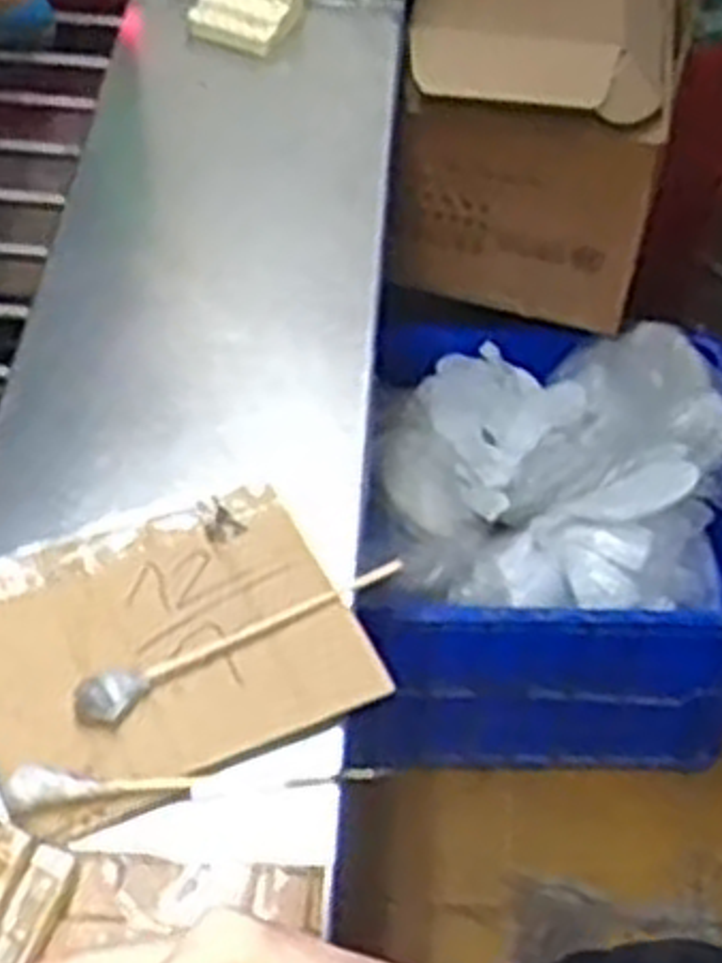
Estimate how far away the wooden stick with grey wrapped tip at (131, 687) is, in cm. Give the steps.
Edge pixels: (76, 720), (399, 559)
Physical size ≈ 19.9 cm
Size in the image = √((399 - 76)² + (720 - 559)²) = 361 px
Focal length ≈ 1420 px
Distance from the camera = focal length · physical size / size in the image = 1420 · 19.9 / 361 = 78.3 cm
